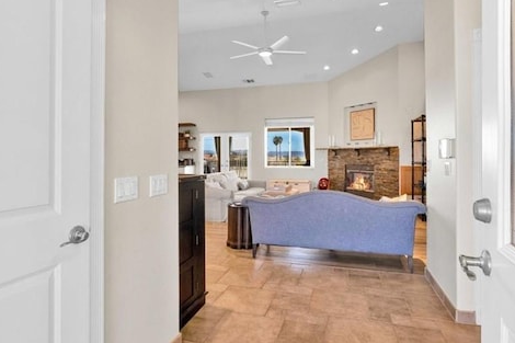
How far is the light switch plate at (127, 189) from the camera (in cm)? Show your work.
Edge pixels: (125, 176), (125, 201)
True size ≈ 12.4 cm
Size in pixels = 201 - 176 = 25 px
Focal length ≈ 320 px
Distance = focal length · true size / size in pixels = 320 · 12.4 / 25 = 158.7 cm
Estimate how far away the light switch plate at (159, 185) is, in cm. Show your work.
Edge pixels: (158, 174), (158, 196)
True size ≈ 12.6 cm
Size in pixels = 196 - 174 = 22 px
Distance = focal length · true size / size in pixels = 320 · 12.6 / 22 = 183.3 cm
